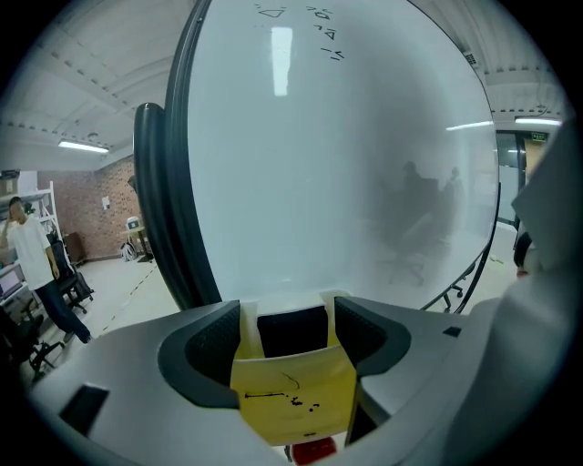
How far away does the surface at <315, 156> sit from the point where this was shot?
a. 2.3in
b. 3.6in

b

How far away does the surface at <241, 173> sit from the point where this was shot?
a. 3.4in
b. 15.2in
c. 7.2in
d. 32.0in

a

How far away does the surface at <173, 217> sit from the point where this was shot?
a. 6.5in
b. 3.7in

b

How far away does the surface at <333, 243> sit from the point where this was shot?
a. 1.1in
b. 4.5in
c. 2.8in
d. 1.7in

b

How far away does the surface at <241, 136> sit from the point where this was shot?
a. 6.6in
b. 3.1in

b

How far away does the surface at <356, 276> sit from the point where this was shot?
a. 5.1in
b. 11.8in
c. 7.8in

a

